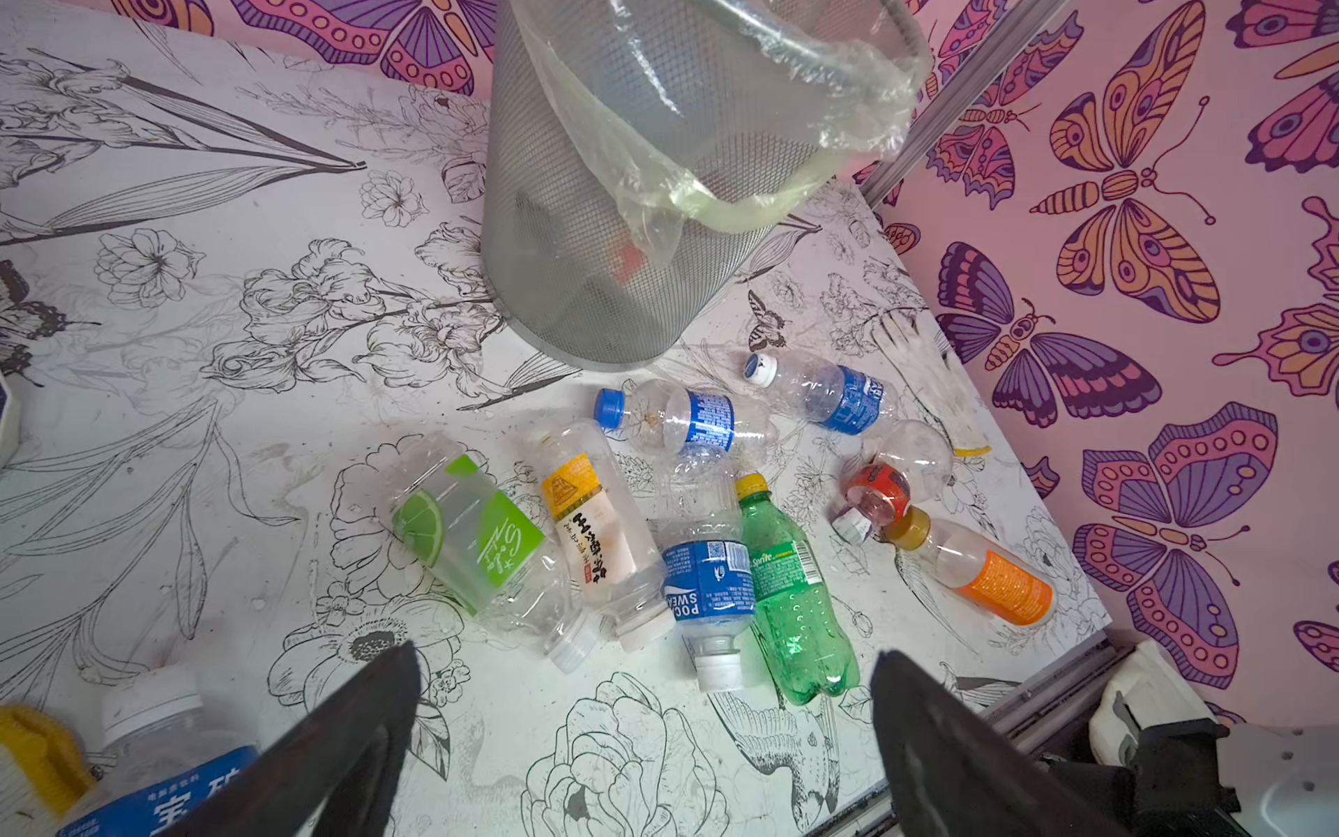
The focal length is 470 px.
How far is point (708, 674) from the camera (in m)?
0.314
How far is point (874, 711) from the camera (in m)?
0.100
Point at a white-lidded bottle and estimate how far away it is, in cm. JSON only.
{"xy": [607, 538], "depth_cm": 31.8}
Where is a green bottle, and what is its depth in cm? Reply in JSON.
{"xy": [802, 637], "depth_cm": 33.8}
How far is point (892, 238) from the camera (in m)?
0.862
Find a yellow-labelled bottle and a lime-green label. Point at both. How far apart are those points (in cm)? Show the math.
Yellow-labelled bottle: at (964, 559), depth ~ 45.0 cm
Lime-green label: at (509, 536), depth ~ 28.5 cm
Offset across the image ~ 39.4 cm
Depth offset = 45.0 - 28.5 = 16.5 cm
Total distance = sqrt(offset across the image**2 + depth offset**2) = sqrt(39.4**2 + 16.5**2) = 42.7 cm
